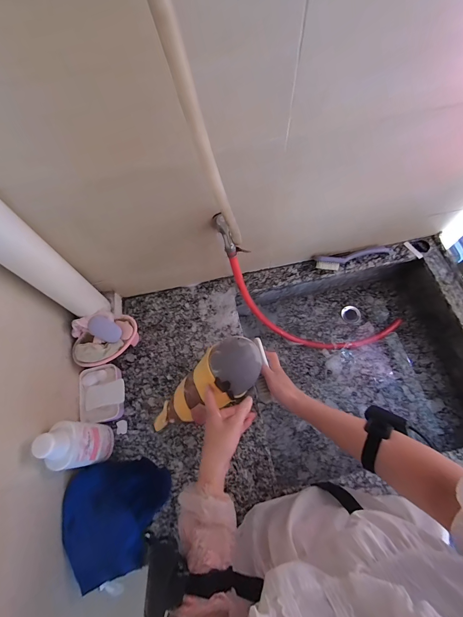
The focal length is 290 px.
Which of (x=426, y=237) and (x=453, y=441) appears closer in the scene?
(x=453, y=441)

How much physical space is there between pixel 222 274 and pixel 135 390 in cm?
36.8

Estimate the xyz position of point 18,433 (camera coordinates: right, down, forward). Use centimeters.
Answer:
(-38.2, 22.5, 52.4)

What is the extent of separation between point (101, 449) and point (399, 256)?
0.900 m

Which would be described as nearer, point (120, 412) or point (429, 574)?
point (429, 574)

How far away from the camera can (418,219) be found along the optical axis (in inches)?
30.60

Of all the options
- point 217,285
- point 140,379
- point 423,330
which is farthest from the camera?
point 423,330

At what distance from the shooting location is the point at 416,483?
403 mm

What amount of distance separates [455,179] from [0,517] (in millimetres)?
1074

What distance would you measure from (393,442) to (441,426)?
19.29 inches

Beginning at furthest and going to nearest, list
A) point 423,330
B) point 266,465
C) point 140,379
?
point 423,330 > point 140,379 > point 266,465

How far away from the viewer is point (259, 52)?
367 mm

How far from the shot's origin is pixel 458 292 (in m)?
0.779

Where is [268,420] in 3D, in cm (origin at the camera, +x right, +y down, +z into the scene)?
(10.1, 31.0, 80.8)

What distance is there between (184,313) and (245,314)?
21.2 centimetres

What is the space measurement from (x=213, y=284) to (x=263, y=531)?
0.557m

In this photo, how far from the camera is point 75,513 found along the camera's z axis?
53.2cm

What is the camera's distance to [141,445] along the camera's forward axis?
0.660 meters

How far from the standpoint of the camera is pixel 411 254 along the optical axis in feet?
2.728

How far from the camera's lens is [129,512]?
0.573 m

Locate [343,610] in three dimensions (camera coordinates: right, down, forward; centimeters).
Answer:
(10.2, 27.6, 26.7)

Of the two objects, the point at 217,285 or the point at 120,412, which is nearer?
the point at 120,412

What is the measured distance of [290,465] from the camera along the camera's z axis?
77.2 cm
